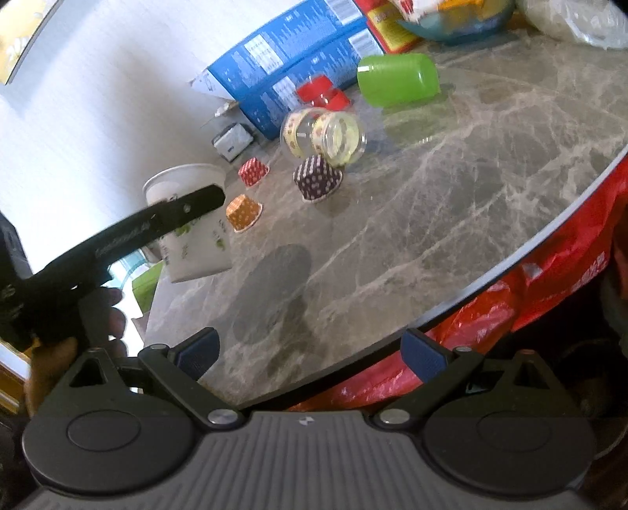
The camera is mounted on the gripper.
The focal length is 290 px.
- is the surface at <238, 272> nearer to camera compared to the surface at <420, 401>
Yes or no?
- no
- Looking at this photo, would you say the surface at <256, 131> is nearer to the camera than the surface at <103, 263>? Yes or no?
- no
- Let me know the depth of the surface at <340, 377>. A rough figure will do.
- 17 cm
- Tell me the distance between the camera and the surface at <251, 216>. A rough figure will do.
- 36 cm
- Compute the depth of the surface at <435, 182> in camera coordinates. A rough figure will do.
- 21 cm
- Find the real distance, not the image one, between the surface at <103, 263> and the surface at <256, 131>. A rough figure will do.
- 67 cm
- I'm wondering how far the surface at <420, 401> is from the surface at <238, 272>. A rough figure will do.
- 27 cm
